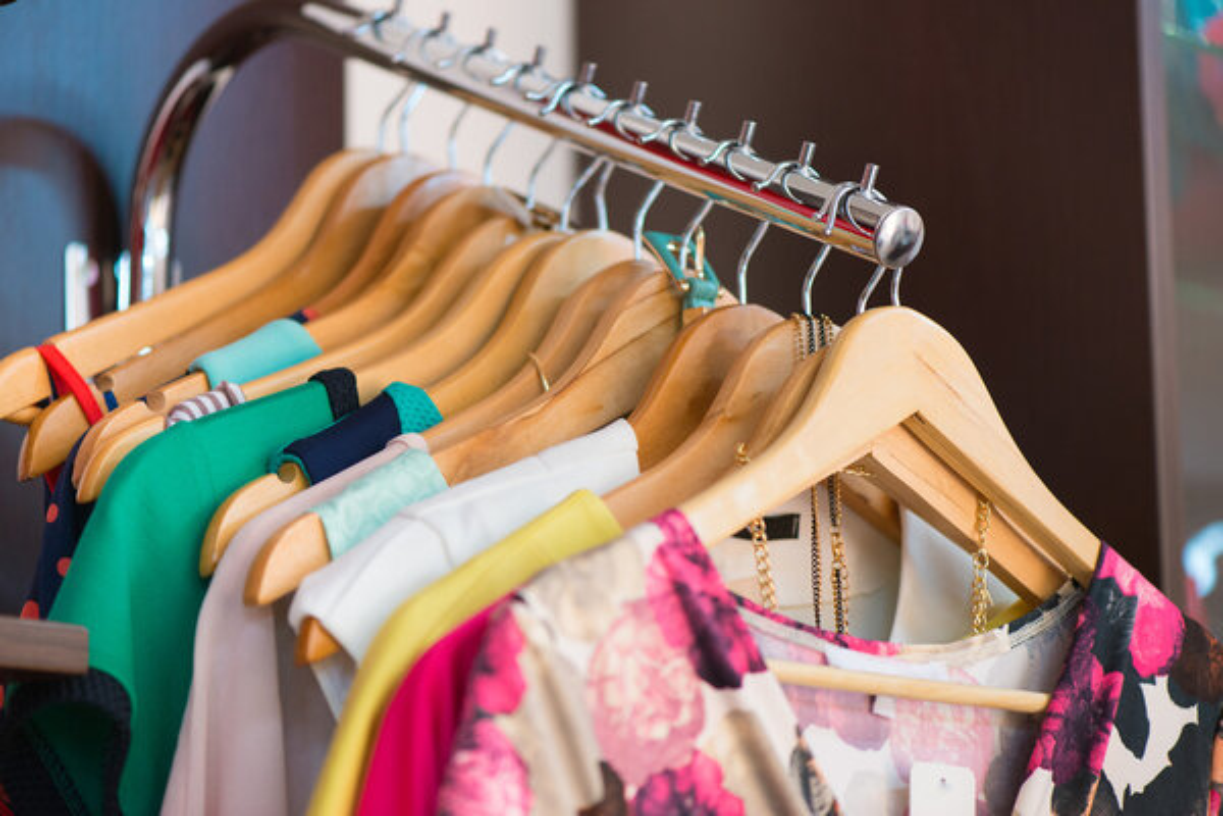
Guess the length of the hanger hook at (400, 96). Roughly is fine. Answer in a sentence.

In the real world, the longest dimension of the hanger hook at (400, 96) is about 9cm.

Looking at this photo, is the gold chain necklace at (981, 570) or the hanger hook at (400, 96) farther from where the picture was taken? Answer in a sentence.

Of the gold chain necklace at (981, 570) and the hanger hook at (400, 96), the one farther from the camera is the hanger hook.

